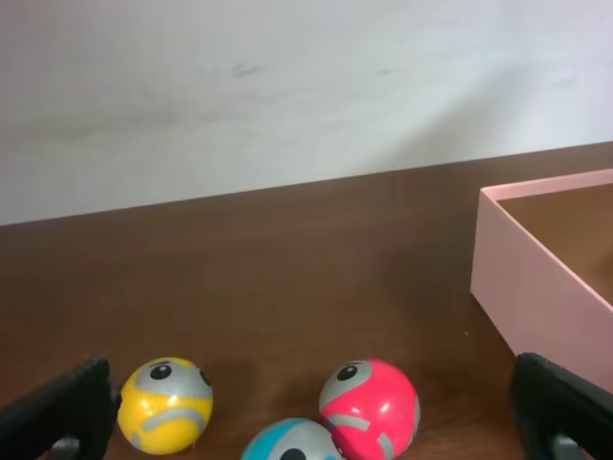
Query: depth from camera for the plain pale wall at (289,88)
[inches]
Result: 22.3 inches
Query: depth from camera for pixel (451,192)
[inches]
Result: 21.5 inches
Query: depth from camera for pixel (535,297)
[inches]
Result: 10.4 inches
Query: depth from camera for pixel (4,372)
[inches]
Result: 14.2 inches
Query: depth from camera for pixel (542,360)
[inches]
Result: 3.3 inches
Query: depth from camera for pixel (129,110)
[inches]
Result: 22.4 inches
